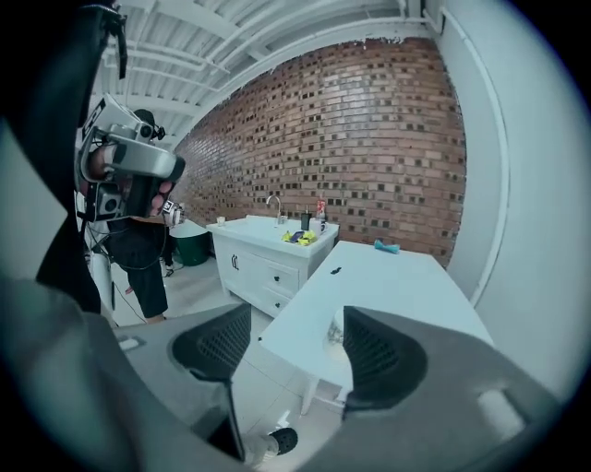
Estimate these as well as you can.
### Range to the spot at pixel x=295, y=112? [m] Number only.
0.972

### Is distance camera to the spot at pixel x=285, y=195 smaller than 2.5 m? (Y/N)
Y

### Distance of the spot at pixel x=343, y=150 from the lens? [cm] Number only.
88.5

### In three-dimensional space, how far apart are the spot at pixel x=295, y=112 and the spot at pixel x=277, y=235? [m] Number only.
1.088

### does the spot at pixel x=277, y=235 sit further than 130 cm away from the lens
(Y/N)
N

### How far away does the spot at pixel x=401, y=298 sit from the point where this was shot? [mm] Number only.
362

